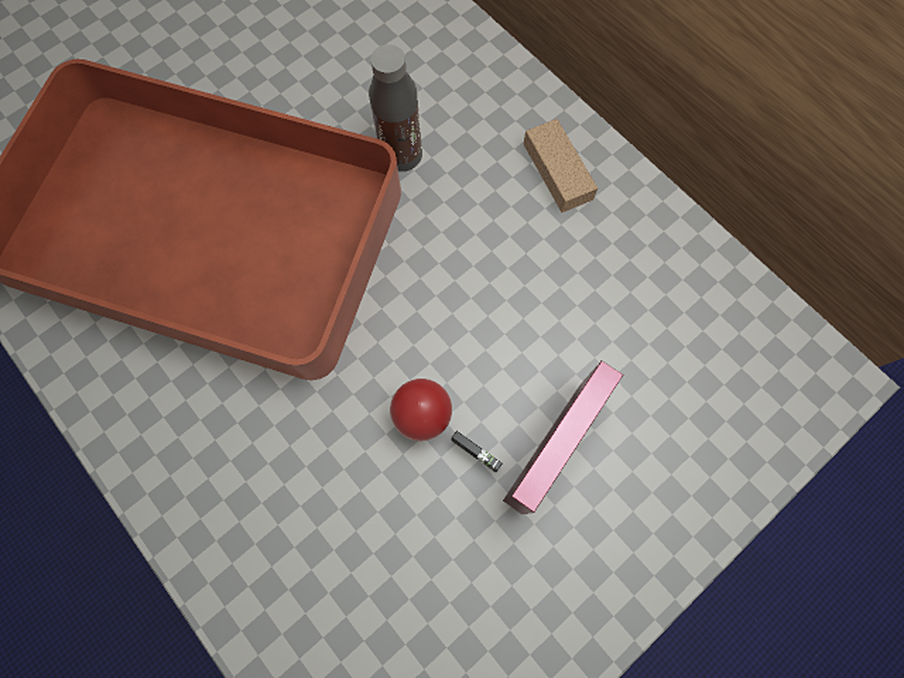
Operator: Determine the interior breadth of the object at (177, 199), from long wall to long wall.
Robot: 9.1 inches
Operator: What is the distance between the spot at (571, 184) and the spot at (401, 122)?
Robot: 7.2 inches
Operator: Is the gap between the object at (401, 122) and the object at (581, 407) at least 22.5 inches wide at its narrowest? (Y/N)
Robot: N
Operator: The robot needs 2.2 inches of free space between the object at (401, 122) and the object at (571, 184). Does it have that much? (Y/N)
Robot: Y
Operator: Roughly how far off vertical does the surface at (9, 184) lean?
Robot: 0°
